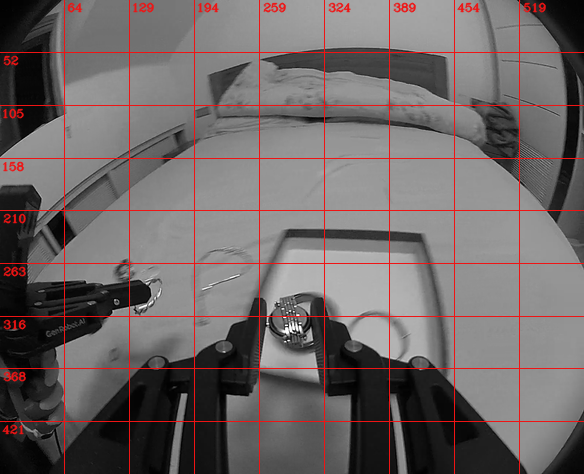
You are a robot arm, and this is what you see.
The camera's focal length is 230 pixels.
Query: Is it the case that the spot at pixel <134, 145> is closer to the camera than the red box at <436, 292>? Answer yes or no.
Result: No
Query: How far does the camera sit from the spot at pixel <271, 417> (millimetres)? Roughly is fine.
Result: Around 167mm
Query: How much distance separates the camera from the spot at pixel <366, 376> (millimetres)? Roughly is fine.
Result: Around 61mm
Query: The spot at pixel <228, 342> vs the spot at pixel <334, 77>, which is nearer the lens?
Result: The spot at pixel <228, 342>
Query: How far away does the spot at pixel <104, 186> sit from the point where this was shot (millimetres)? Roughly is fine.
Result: Around 1164mm
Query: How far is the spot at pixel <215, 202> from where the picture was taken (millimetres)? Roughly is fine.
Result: Around 527mm
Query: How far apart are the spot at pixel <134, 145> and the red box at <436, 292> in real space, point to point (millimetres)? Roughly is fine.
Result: Around 1969mm
